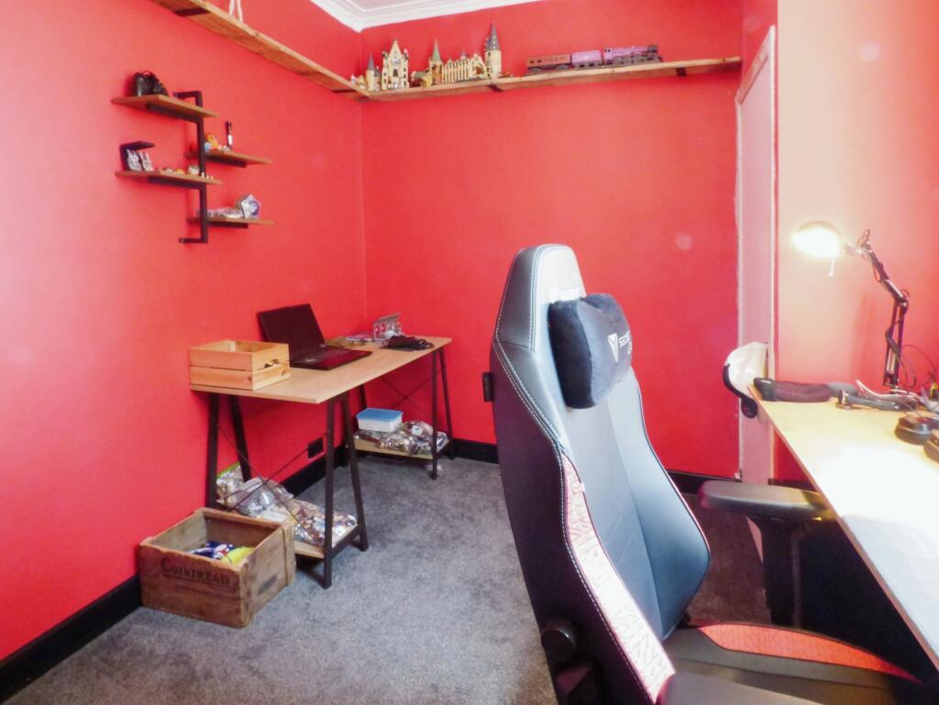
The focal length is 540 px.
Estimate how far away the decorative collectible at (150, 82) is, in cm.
192.3
